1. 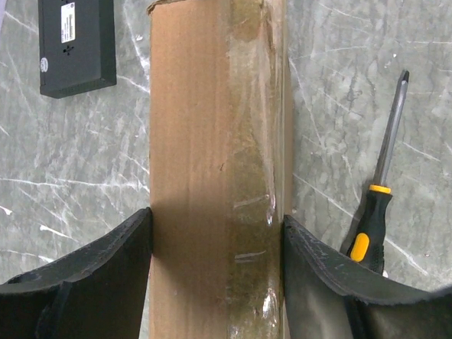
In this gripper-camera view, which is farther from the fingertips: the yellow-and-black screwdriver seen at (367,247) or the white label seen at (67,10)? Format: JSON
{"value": "white label"}
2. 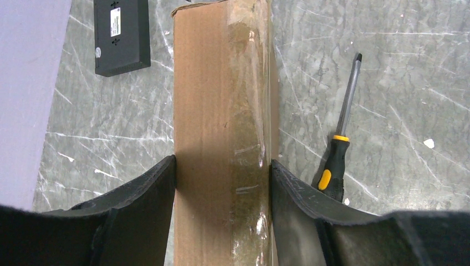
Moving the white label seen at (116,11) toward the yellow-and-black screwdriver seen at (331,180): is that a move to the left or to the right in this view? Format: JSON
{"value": "right"}
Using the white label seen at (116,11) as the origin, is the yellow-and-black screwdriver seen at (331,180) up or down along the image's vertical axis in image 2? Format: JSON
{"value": "down"}
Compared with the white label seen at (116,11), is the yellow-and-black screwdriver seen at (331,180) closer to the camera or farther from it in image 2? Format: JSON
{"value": "closer"}
